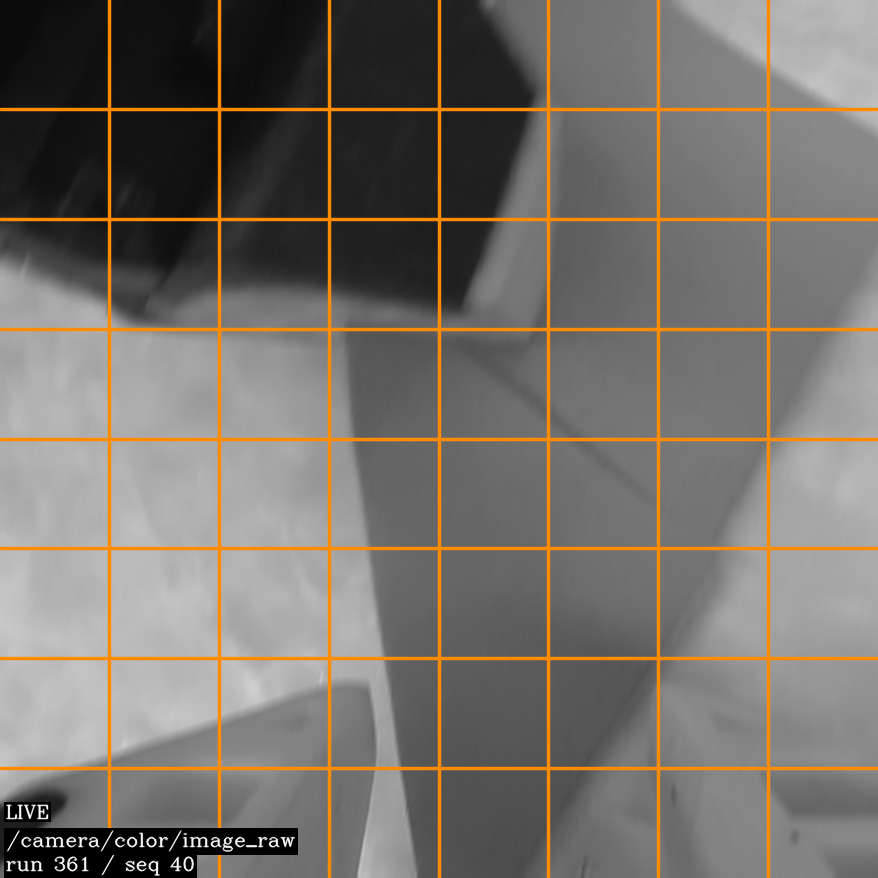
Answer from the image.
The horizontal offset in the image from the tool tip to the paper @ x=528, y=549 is 0.3 centimetres to the right.
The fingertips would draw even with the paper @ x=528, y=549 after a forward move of 4.8 centimetres.
